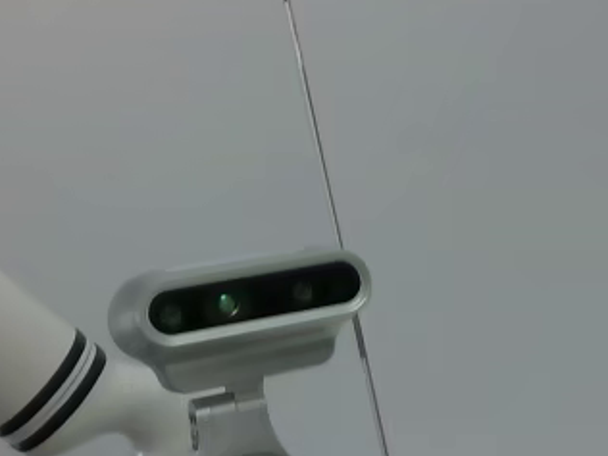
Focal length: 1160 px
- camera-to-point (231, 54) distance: 0.869 meters
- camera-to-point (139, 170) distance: 0.858 meters
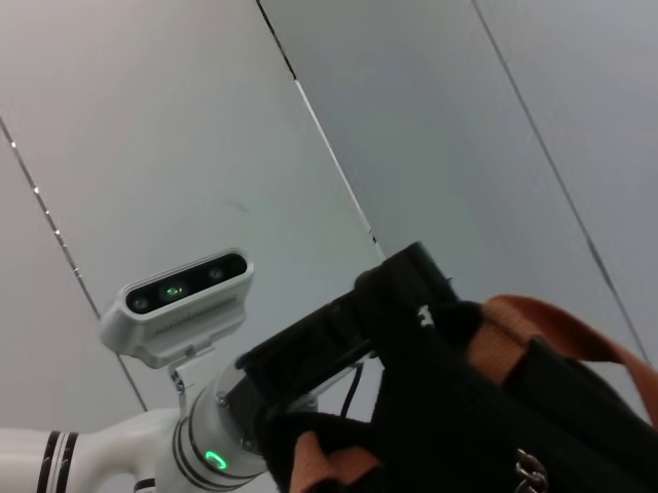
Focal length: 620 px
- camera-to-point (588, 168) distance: 0.570 meters
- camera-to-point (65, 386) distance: 0.818 meters
